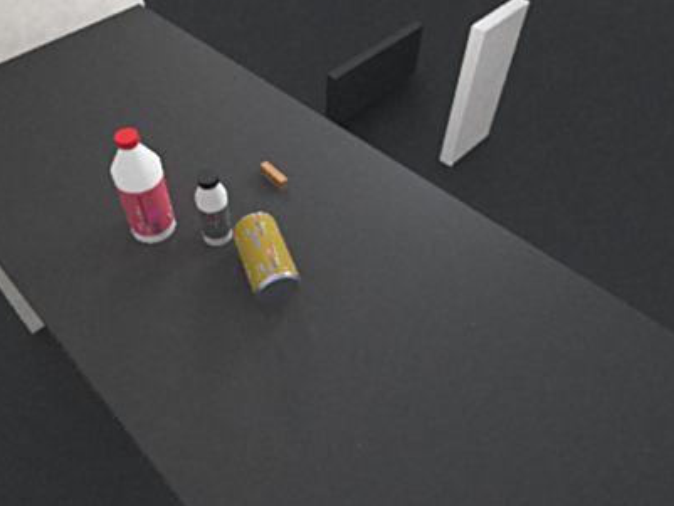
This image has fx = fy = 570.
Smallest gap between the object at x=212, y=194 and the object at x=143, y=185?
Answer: Approx. 1.9 inches.
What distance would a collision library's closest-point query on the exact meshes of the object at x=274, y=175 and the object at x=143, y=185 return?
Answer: Approx. 6.6 inches.
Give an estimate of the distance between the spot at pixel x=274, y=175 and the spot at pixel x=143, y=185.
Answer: Approx. 9.2 inches.
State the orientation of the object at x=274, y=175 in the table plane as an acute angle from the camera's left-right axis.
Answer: Approx. 47 degrees.
